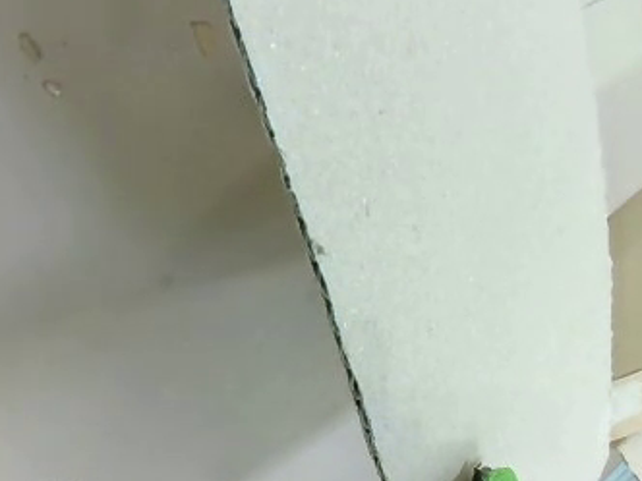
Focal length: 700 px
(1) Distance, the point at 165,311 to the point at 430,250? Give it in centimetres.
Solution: 14.8cm
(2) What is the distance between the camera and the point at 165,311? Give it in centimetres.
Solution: 24.6cm
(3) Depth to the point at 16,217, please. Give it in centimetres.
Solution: 20.5cm
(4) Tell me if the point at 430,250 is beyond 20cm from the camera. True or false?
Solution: false
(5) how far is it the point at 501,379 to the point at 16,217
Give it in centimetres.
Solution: 15.2cm
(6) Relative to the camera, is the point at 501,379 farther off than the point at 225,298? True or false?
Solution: false
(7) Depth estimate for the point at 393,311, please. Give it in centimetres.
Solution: 11.6cm
